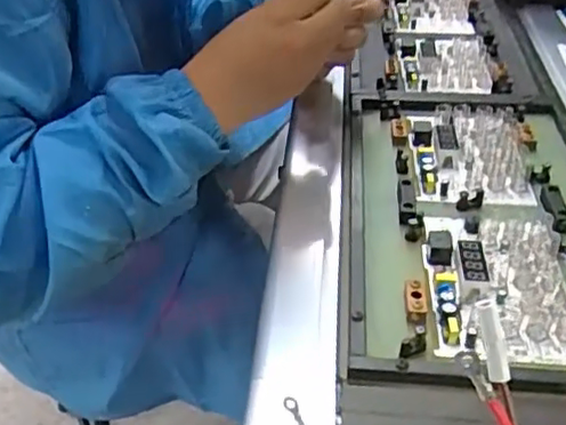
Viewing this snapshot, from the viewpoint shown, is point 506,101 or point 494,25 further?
point 494,25

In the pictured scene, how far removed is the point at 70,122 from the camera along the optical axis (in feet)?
1.68

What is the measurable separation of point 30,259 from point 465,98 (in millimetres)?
435

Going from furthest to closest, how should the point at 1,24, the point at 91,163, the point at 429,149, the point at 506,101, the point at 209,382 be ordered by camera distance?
the point at 209,382 > the point at 506,101 > the point at 429,149 > the point at 91,163 > the point at 1,24

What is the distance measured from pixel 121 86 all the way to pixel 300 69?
14.1cm

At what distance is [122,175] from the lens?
0.52 m

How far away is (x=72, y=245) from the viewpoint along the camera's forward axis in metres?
0.51

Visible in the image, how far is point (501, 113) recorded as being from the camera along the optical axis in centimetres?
64.8

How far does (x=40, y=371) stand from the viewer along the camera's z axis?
737mm

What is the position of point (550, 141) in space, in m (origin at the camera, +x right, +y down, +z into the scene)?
(0.231, -0.062, 0.603)

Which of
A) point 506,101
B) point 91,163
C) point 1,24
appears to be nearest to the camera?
point 1,24

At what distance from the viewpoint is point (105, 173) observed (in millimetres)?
517

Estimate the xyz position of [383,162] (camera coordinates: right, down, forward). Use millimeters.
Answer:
(85, -42, 581)

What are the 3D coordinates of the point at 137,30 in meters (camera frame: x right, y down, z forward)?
(-0.140, -0.175, 0.662)

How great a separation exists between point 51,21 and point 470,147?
353mm

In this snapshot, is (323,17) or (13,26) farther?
(323,17)

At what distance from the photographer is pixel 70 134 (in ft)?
1.66

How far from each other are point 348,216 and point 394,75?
0.856ft

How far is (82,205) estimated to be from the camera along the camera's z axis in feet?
1.69

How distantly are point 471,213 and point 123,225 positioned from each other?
270 millimetres

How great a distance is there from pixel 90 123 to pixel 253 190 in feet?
1.66

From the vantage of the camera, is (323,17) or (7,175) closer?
(7,175)

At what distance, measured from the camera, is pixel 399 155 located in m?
0.59
